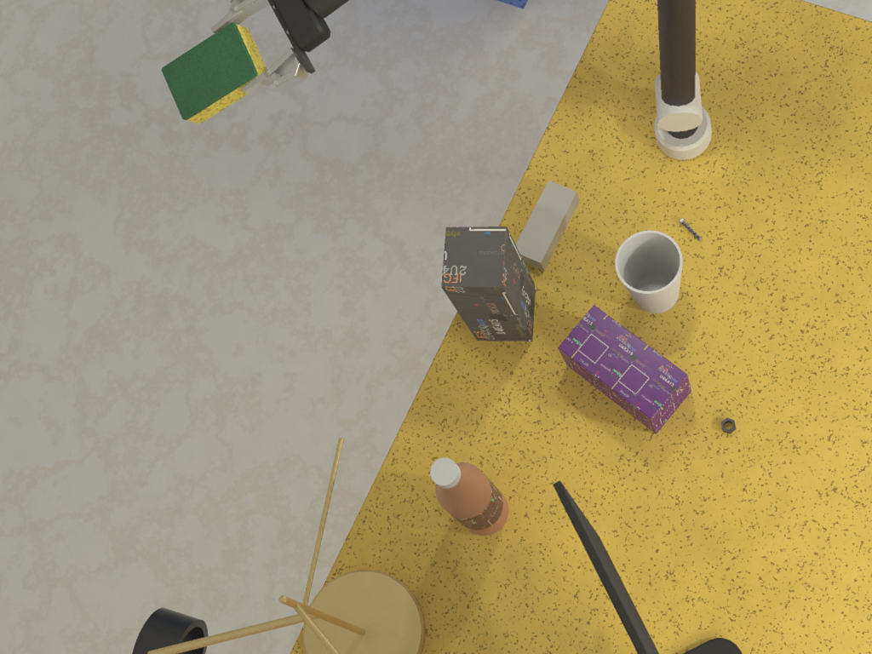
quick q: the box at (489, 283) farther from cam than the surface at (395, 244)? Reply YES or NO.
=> NO.
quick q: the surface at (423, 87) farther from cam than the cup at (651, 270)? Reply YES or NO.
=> YES.
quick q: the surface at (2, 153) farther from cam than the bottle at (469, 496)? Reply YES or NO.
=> YES.
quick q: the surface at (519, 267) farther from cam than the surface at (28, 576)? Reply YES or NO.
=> NO.
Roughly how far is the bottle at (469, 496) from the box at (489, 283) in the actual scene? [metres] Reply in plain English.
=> 0.24 m or so.
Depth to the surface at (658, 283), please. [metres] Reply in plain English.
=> It's 1.86 m away.
